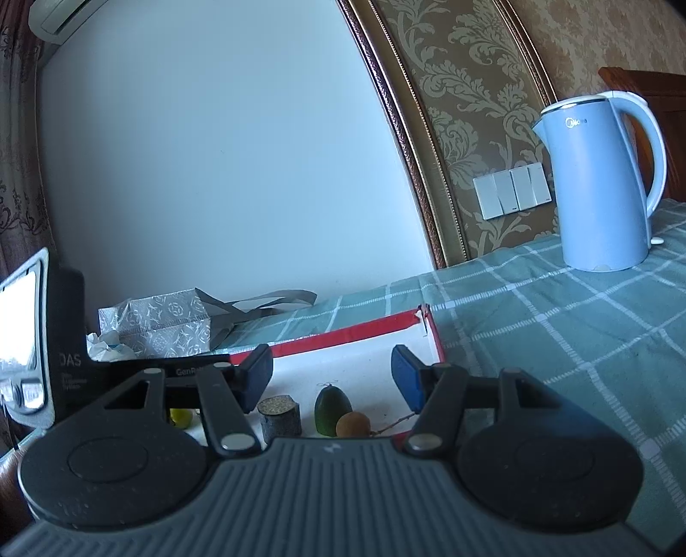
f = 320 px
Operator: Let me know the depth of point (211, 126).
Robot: 74.1 cm.
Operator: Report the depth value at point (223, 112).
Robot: Around 72.6 cm.
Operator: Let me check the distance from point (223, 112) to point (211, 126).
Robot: Roughly 5.1 cm.
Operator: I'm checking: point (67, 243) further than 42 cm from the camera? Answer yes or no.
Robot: Yes.
